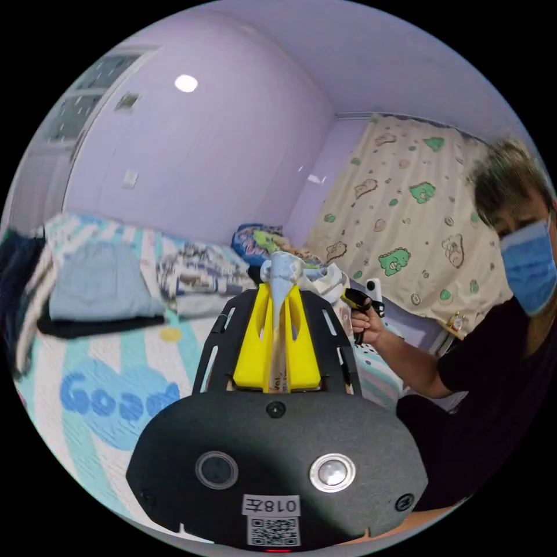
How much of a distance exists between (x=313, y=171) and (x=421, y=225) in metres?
1.63

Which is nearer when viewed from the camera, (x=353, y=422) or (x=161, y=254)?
(x=353, y=422)

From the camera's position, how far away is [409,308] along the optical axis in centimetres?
117.5

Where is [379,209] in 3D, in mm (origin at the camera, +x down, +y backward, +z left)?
(-733, -1341, -977)

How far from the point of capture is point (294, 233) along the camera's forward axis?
6.926 ft

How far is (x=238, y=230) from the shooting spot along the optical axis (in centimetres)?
177.5

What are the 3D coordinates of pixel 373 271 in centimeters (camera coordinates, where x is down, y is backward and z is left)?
(-11.3, -135.2, -86.0)

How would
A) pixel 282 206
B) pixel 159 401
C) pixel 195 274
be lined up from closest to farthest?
pixel 159 401 → pixel 195 274 → pixel 282 206

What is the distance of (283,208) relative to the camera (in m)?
2.10

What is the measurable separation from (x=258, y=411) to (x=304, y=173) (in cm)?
254.3

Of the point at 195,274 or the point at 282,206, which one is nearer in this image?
the point at 195,274

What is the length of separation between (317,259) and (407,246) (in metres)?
0.93

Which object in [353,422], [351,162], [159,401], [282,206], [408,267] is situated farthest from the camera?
[282,206]

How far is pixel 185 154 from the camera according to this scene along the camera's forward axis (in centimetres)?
102.3

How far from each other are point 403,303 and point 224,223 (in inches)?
77.26

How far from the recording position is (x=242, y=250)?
161.3 centimetres

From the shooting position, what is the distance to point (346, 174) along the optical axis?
5.169 feet

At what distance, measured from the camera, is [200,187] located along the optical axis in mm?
1291

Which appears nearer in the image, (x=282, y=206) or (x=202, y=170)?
(x=202, y=170)

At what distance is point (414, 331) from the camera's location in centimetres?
119.6

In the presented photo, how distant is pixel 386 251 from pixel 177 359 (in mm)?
1643

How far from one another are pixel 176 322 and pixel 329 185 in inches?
85.09

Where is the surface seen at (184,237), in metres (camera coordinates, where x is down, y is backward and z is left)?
(-0.464, -1.429, 0.957)
